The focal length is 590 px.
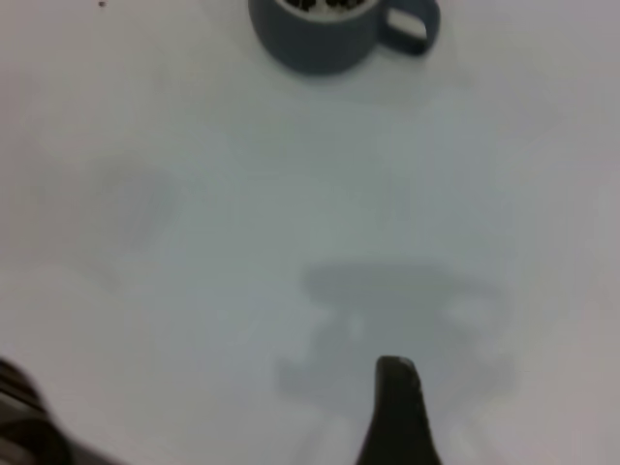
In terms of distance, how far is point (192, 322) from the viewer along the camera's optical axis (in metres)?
0.39

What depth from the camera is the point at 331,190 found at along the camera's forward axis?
0.41 m

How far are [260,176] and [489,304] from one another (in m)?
0.18

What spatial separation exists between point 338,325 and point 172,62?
212 mm

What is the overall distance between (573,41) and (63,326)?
0.40 metres

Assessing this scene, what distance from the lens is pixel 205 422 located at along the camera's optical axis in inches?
15.37

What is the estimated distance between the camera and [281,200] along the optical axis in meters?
0.40

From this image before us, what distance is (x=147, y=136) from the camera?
401mm

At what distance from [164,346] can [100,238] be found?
0.273 ft

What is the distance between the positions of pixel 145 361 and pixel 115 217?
98 mm

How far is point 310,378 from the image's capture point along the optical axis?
15.58 inches

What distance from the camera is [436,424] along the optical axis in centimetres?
39.8

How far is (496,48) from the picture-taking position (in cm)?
41.7

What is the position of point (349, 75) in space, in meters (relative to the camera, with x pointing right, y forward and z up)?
(0.031, 0.410, 0.113)

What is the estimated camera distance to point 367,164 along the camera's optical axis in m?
0.41

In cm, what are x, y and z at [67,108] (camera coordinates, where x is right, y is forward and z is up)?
(-15.9, 39.9, 8.7)

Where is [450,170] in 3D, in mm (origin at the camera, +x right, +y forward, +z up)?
(101, 410, 47)

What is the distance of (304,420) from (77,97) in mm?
265
